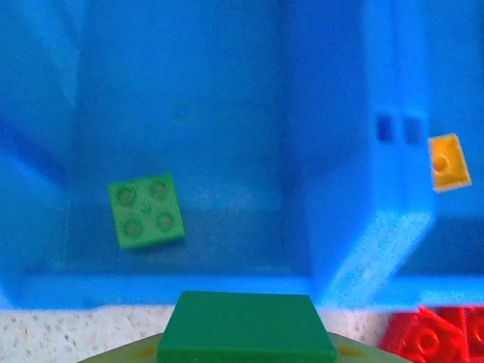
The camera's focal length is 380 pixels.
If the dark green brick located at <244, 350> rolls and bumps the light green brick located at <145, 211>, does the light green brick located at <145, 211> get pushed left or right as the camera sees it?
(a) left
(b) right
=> (a)
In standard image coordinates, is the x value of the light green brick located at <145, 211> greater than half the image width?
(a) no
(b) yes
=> (a)
